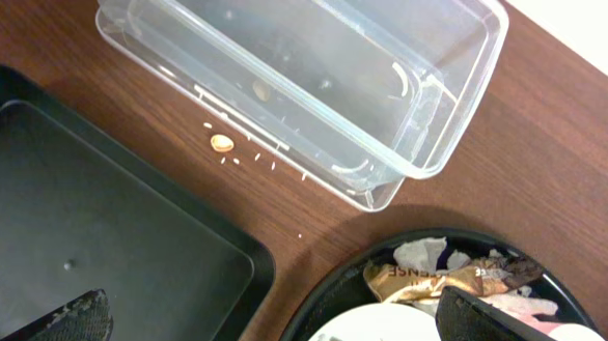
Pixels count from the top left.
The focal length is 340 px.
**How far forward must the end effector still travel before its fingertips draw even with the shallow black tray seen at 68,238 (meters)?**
approx. 0.147 m

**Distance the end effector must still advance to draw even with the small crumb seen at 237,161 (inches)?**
approx. 8.6 in

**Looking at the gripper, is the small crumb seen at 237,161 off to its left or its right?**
left

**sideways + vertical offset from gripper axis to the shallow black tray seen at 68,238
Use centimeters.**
left: 16.3 cm; down: 8.0 cm

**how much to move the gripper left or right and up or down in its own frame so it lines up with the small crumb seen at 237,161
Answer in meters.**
left: 0.037 m; down: 0.042 m

